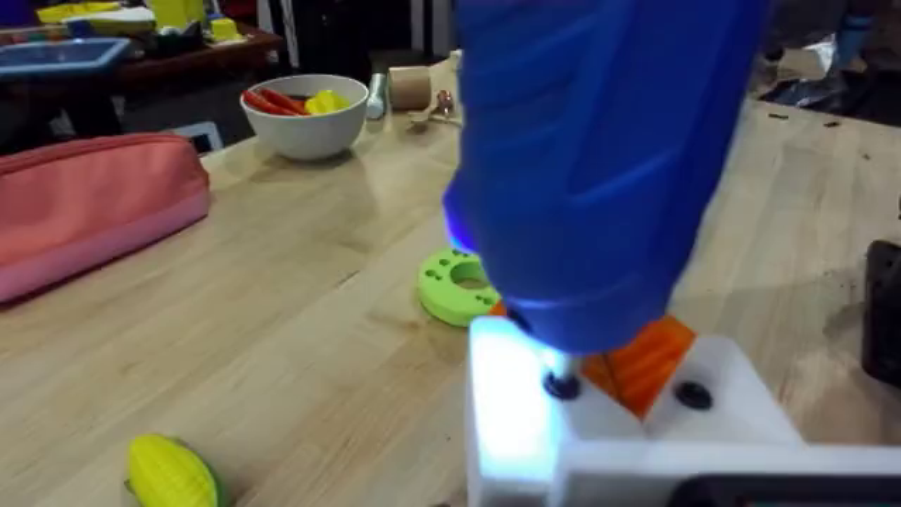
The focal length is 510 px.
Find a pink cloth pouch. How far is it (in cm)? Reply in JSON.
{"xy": [85, 211], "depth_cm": 45.2}
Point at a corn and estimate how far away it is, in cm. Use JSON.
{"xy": [172, 472], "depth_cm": 27.5}
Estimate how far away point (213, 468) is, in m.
0.309
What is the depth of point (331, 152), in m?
0.628
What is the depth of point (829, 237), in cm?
51.7
